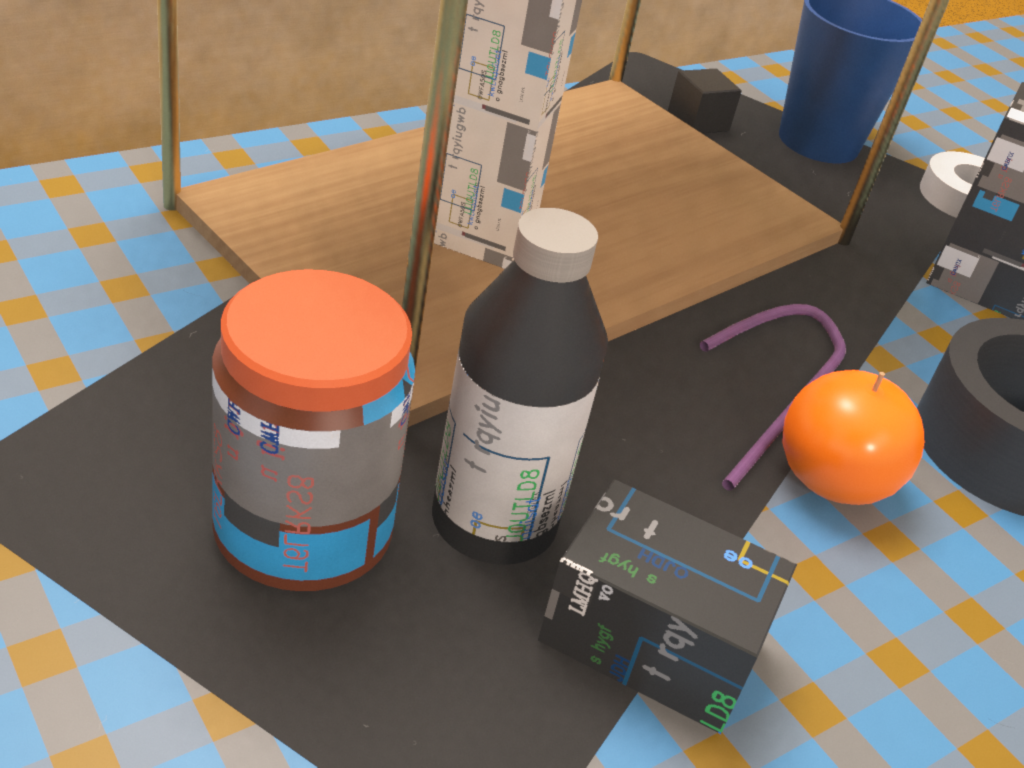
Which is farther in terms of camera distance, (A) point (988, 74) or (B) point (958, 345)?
(A) point (988, 74)

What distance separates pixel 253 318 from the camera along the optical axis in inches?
17.18

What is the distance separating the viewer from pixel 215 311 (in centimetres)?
61.8

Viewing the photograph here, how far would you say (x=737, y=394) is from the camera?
0.636 meters

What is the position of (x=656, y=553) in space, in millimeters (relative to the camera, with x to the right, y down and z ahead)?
(57, 67, 467)

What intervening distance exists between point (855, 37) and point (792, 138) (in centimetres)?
9.3

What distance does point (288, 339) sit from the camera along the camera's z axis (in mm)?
431

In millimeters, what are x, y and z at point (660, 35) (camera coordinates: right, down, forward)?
(163, -382, 1304)

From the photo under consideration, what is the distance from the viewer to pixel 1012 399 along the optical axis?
0.664 m

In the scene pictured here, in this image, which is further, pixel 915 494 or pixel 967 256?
pixel 967 256

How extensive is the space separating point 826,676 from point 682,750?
7.9cm

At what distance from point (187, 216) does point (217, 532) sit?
250mm

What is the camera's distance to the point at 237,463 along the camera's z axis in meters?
0.447

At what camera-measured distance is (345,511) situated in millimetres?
458

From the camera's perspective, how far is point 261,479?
0.444 meters

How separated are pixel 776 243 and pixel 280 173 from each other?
0.307 meters

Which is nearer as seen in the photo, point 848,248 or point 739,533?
point 739,533
